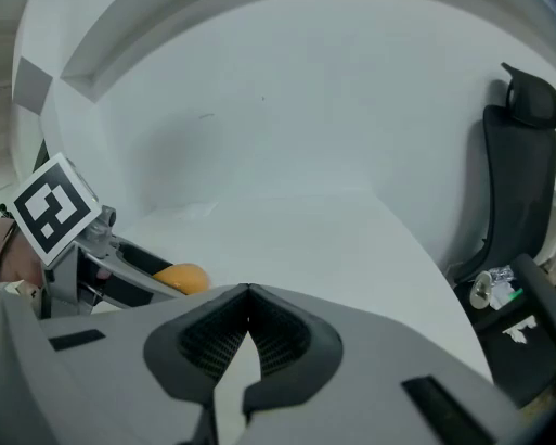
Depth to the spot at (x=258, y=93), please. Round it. 33 centimetres.
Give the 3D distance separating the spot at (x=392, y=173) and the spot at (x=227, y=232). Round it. 45 centimetres.
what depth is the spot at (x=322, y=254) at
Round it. 27 centimetres.
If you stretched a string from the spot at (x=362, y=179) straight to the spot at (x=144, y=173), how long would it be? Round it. 75 centimetres.
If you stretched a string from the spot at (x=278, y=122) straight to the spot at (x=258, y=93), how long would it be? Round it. 9 centimetres.
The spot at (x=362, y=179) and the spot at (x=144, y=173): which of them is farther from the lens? The spot at (x=144, y=173).
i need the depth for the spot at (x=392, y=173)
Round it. 39 centimetres.
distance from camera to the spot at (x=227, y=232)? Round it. 36 centimetres.
